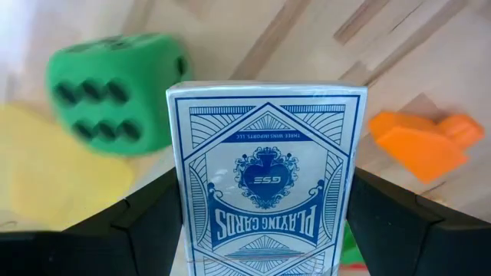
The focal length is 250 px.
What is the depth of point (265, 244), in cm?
9.9
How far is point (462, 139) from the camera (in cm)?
19.0
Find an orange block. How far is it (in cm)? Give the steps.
Position in the image: (426, 145)
Edge pixels: (424, 182), (426, 119)
Size in the image = sqrt((426 - 424)^2 + (182 - 119)^2) = 63 px
True size ≈ 5.2 cm
Depth = focal length * true size / size in the image = 250 * 5.2 / 63 = 20.6 cm
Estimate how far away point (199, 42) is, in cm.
21.5
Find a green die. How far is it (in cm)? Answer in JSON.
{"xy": [113, 73], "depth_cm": 15.4}
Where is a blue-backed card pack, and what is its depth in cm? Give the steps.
Position in the image: (266, 135)
Edge pixels: (178, 179), (350, 179)
Size in the image = 350 - 178 = 172 px
True size ≈ 6.3 cm
Depth = focal length * true size / size in the image = 250 * 6.3 / 172 = 9.2 cm
